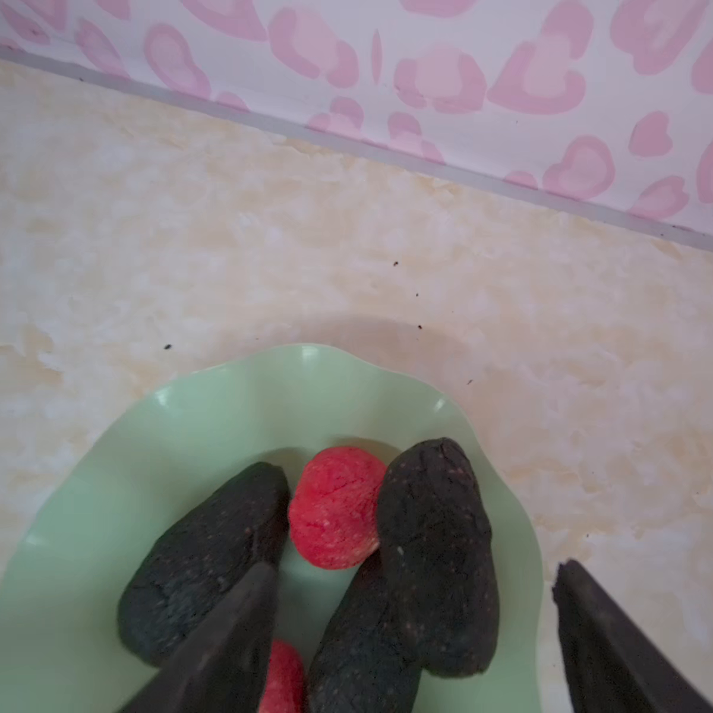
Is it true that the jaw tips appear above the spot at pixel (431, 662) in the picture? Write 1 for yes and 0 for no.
1
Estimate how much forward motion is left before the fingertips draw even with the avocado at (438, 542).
4.7 centimetres
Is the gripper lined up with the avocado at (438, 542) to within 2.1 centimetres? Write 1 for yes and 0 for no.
0
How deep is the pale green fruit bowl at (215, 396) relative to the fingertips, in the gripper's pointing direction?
11.3 centimetres
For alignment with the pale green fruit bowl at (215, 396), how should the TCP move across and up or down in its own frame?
left by 9.8 centimetres and down by 2.1 centimetres
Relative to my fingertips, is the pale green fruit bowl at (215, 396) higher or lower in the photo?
higher
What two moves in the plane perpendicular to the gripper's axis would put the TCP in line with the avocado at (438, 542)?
right by 1.2 centimetres and down by 4.3 centimetres
